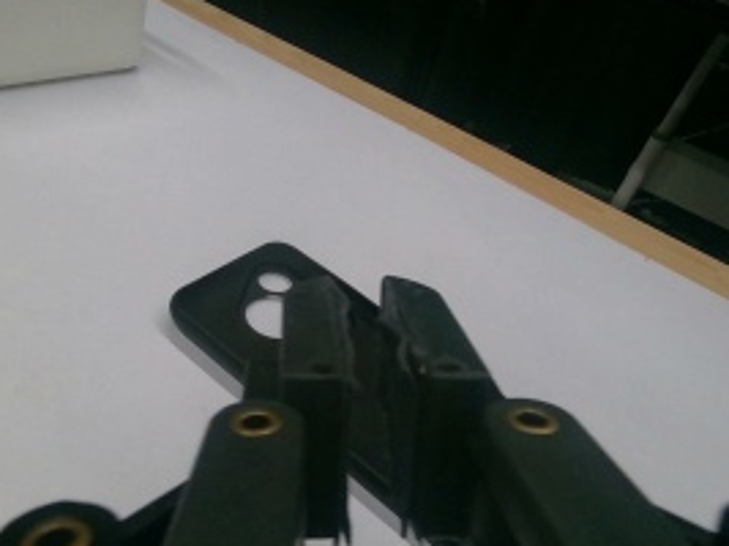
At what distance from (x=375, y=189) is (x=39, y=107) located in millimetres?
228

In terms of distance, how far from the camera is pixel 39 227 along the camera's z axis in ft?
0.93

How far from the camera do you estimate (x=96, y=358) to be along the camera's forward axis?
0.759 feet

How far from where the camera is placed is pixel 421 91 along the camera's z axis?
161.8cm

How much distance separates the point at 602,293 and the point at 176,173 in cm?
26.5

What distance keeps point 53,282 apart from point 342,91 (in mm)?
381

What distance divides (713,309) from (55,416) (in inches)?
14.59

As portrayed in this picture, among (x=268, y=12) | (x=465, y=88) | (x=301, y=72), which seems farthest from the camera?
(x=465, y=88)

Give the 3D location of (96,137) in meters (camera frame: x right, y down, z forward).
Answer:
(-0.169, -0.085, 0.361)

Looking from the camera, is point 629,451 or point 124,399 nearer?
point 124,399

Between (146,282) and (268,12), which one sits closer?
(146,282)

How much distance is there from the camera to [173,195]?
0.34 metres

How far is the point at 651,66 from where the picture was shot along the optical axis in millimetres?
1803

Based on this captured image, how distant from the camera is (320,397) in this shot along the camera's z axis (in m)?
0.07

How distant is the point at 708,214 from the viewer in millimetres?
1626

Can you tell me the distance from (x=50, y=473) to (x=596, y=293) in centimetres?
30.4

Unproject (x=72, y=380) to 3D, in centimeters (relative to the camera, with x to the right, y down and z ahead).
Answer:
(-11.4, 4.2, 22.0)

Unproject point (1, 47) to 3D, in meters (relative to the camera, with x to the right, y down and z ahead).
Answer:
(-0.234, -0.145, 0.362)

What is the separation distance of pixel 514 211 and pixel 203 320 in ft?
0.82

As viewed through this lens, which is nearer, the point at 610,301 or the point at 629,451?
the point at 629,451

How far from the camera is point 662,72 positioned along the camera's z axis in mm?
1771

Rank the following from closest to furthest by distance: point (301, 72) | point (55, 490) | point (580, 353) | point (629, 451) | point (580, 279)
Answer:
1. point (55, 490)
2. point (629, 451)
3. point (580, 353)
4. point (580, 279)
5. point (301, 72)

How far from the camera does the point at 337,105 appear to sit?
0.49 meters
